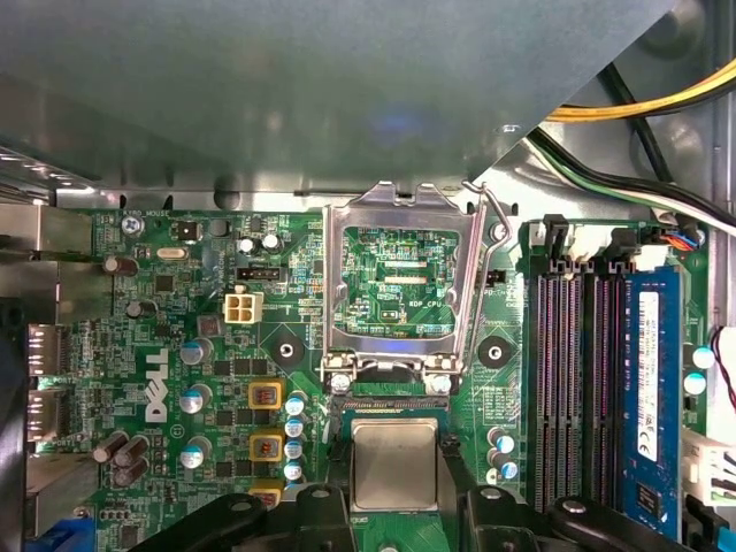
How far is the surface at (109, 98) located from the surface at (339, 512), in cm? Answer in JSON.
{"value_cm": 9.4}
please estimate depth for the surface at (154, 429)
Use cm. Answer in JSON.
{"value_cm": 16.3}
What's the distance to the surface at (598, 367) from the camera position, in cm? Answer in JSON.
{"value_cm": 16.2}
